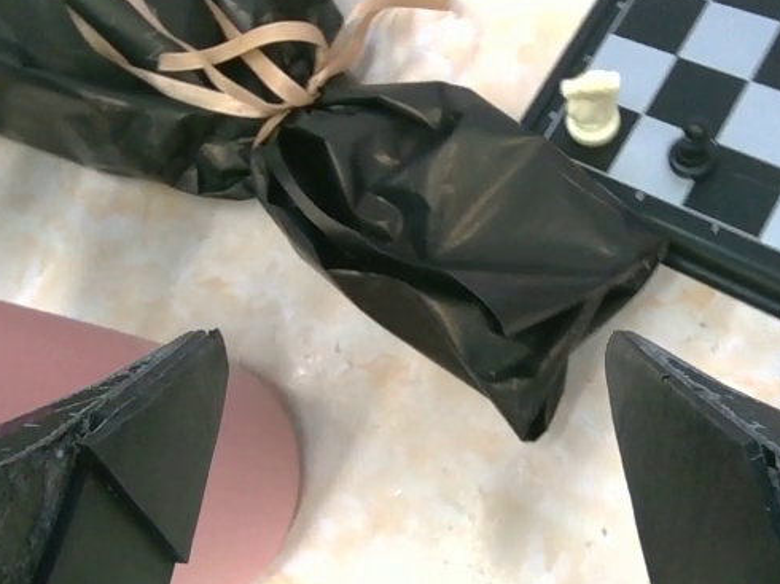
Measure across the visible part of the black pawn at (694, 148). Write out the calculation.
Actual span ≈ 2.4 cm
Endpoints: (681, 177), (705, 128)
Apparent span = √((705 - 681)² + (177 - 128)²) = 55 px
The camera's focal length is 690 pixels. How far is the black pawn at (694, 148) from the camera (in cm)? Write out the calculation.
Distance = focal length × actual span / apparent span = 690 × 2.4 / 55 = 30.1 cm
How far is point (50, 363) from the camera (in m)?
0.210
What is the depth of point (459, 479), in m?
0.326
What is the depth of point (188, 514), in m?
0.126
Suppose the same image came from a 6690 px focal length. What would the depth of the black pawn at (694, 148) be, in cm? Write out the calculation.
Distance = focal length × actual span / apparent span = 6690 × 2.4 / 55 = 291.9 cm
